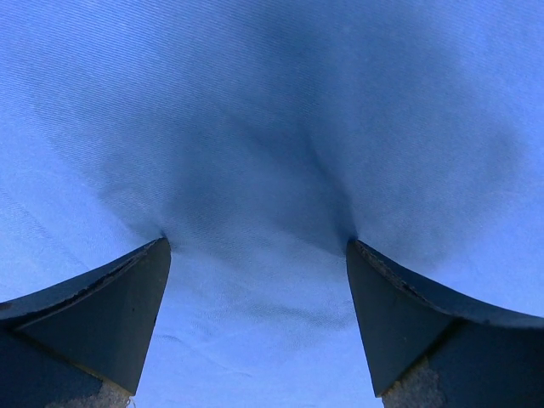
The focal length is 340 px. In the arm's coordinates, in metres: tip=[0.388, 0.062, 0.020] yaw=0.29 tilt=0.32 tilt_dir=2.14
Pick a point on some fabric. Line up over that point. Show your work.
Fabric: at (261, 132)
Spot straight below the gripper: (259, 241)
Offset right in the image ≈ 0.002 m
Offset up in the image ≈ 0.052 m
Image right, in the arm's axes = (cos(yaw), sin(yaw)) = (cos(0.29), sin(0.29)) = (0.958, 0.286)
Image up, in the arm's axes = (-sin(yaw), cos(yaw)) = (-0.286, 0.958)
Move = offset right × image right + offset up × image up = 0.002 × (0.958, 0.286) + 0.052 × (-0.286, 0.958) = (-0.013, 0.050) m
New position = tip + move = (0.388, 0.062) + (-0.013, 0.050) = (0.375, 0.112) m
Distance to move = √((-0.013)² + 0.050²) = 0.052 m
Already lined up (within 0.02 m)? 0.052 ≥ 0.02, so no
